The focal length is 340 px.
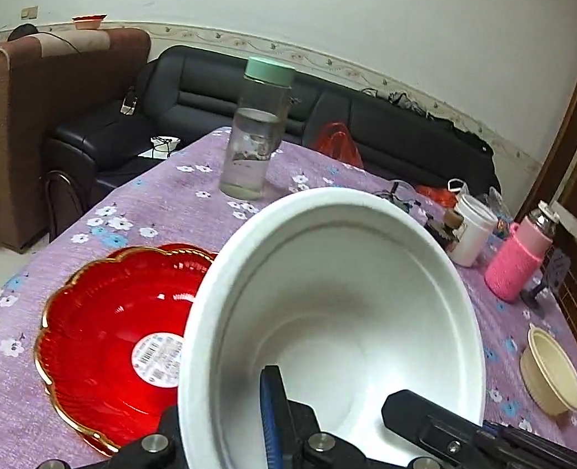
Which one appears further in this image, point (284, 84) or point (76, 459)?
point (284, 84)

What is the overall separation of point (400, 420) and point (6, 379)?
0.845 feet

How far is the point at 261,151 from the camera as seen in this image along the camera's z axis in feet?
1.530

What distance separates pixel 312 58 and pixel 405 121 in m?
0.555

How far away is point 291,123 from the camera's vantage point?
1.492 meters

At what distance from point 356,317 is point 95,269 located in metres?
0.177

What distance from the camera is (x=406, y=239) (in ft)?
0.425

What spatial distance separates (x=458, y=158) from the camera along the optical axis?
59.17 inches

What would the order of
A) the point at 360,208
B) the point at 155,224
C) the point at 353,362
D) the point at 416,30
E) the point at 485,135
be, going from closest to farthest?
1. the point at 360,208
2. the point at 353,362
3. the point at 155,224
4. the point at 416,30
5. the point at 485,135

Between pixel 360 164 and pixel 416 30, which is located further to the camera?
pixel 416 30

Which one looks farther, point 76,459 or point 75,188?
point 75,188

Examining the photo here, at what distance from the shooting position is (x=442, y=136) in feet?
4.912

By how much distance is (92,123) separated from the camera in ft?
3.864

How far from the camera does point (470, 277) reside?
1.770ft

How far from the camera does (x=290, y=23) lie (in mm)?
1509

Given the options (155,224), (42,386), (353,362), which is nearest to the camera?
(353,362)

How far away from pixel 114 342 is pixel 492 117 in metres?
2.024

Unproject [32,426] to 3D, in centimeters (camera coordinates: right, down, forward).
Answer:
(-17.0, 12.4, 15.3)

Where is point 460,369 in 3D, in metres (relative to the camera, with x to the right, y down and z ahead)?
(0.079, 0.055, 0.129)

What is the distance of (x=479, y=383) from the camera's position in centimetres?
12.2

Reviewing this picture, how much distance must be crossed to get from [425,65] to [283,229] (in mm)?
1836

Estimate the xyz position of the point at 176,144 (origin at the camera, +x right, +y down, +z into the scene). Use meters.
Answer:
(-0.479, -0.412, 1.421)

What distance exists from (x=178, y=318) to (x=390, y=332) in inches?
5.81
